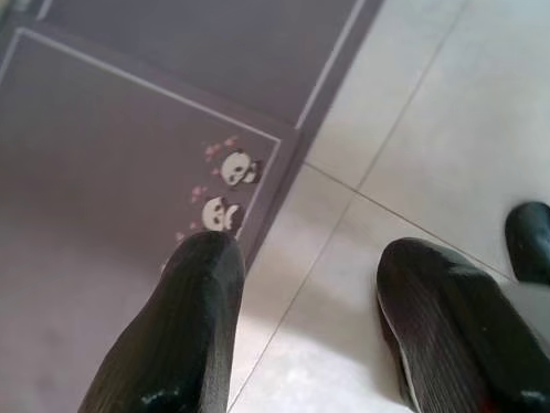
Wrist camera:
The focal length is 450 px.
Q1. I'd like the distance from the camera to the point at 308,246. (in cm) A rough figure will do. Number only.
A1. 61

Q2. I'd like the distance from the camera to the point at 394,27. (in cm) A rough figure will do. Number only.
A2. 61

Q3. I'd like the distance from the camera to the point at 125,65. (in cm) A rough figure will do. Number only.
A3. 64

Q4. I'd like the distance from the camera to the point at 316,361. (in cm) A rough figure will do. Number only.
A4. 61

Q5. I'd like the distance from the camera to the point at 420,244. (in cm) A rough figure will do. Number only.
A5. 9

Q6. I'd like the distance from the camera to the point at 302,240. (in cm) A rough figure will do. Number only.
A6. 61

